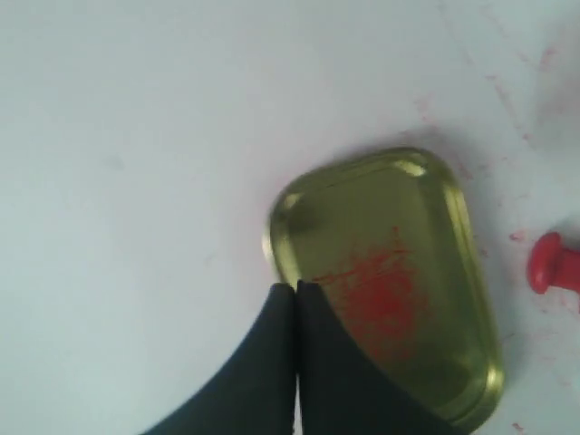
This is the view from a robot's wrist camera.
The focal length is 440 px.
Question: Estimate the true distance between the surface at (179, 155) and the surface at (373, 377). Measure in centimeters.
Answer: Approximately 13cm.

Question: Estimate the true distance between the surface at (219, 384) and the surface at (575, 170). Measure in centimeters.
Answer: Approximately 20cm.

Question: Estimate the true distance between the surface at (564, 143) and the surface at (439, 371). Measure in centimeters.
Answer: Approximately 12cm.

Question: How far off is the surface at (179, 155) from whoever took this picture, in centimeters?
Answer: Estimated at 18cm.

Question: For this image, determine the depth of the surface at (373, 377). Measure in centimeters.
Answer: 7cm.

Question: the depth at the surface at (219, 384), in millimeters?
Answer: Roughly 72mm from the viewpoint.

